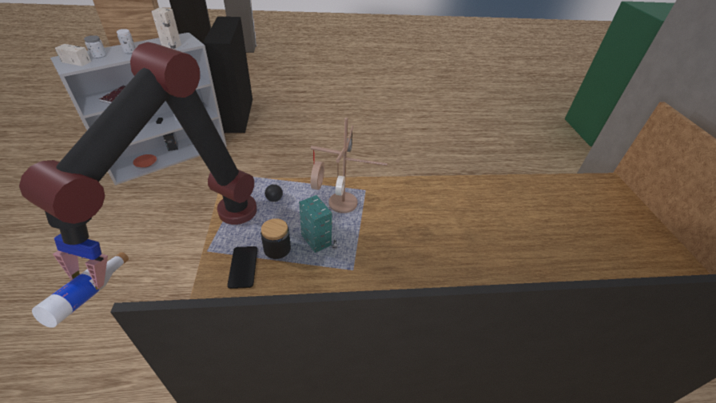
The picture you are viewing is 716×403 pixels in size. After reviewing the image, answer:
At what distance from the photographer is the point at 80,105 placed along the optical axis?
211.5cm

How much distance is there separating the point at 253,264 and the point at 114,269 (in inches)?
14.62

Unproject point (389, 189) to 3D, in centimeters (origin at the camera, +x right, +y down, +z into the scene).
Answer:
(12.7, -5.0, 151.3)

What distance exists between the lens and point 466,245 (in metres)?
1.317

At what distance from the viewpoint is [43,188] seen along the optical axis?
0.751m

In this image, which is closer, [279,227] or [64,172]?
[64,172]

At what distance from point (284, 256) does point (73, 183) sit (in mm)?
610

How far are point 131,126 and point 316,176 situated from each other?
1.968ft

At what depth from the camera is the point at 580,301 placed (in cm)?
83.9

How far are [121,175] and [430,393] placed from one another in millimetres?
2273

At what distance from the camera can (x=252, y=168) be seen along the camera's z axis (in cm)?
256.1

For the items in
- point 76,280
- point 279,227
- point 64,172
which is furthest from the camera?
point 279,227

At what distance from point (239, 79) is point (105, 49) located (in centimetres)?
80.7

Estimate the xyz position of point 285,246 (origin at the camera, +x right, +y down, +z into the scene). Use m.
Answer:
(-0.230, 0.144, 1.202)

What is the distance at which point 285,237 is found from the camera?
1180 mm

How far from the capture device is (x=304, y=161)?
2644mm

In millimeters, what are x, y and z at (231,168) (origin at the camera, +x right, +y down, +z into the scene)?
(-399, -105, 1189)

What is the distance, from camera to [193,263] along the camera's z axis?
1962mm

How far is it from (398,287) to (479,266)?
11.55 inches

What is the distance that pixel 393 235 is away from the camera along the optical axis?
4.366 feet

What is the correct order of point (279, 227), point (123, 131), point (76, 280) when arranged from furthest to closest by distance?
1. point (279, 227)
2. point (76, 280)
3. point (123, 131)
